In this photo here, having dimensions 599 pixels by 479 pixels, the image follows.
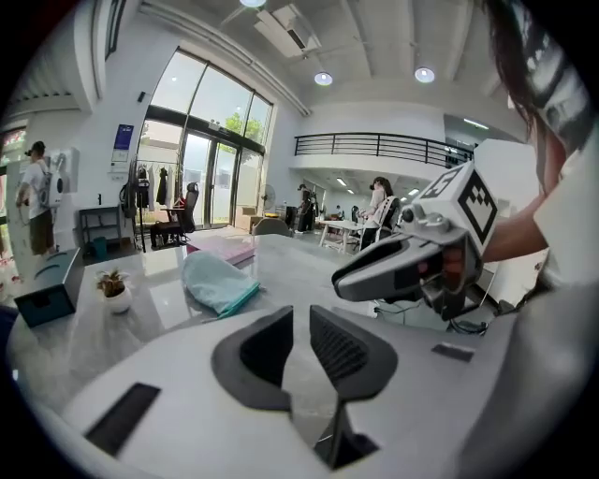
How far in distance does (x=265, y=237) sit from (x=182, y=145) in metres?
3.324

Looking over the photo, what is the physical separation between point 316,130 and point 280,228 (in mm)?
4697

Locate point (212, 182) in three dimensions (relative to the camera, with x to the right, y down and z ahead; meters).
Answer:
(-2.200, -1.369, 3.095)

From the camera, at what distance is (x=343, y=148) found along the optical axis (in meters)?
4.020

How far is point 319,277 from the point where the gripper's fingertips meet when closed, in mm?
367

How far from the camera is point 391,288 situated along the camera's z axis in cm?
11.1

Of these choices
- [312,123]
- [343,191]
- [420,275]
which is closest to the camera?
[420,275]

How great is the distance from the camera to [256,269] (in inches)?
17.47

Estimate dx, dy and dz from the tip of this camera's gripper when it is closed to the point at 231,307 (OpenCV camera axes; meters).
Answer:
(-0.141, 0.084, 0.132)

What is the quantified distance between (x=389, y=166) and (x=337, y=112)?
2.619 metres

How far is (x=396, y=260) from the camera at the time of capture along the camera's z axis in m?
0.114

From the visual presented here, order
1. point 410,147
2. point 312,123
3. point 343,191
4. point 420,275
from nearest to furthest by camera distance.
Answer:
point 420,275, point 410,147, point 312,123, point 343,191

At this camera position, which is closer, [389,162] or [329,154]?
[389,162]

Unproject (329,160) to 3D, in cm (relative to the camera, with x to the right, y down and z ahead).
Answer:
(98.4, -253.5, 426.3)

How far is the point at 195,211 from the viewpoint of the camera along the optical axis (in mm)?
2910

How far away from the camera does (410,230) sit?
0.144 m

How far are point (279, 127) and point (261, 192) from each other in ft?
7.432

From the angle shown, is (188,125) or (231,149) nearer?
(188,125)

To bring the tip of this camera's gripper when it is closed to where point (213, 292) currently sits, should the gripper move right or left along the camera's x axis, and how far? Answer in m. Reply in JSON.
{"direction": "left", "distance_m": 0.190}

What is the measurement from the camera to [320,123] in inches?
164.04

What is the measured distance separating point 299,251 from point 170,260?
532mm

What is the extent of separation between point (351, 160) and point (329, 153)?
2.512 feet

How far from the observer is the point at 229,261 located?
16.43 inches

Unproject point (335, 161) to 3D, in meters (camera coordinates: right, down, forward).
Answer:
(1.153, -2.469, 4.190)

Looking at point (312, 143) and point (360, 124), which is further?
point (312, 143)

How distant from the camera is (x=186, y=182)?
100.38 inches

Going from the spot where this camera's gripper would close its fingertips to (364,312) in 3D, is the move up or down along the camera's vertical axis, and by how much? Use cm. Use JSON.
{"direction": "down", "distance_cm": 13.3}
